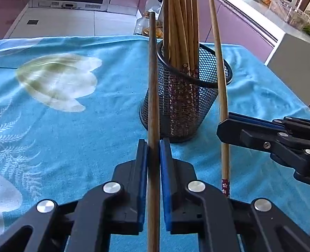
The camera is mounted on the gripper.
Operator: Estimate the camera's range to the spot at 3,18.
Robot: 46.5 inches
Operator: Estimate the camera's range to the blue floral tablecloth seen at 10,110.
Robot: 8.7 inches
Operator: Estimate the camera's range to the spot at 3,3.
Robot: 42.7 inches
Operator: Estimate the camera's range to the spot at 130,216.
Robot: 3.0 inches
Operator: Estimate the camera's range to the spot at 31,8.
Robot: 71.2 inches
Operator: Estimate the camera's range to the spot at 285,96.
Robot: 16.8 inches
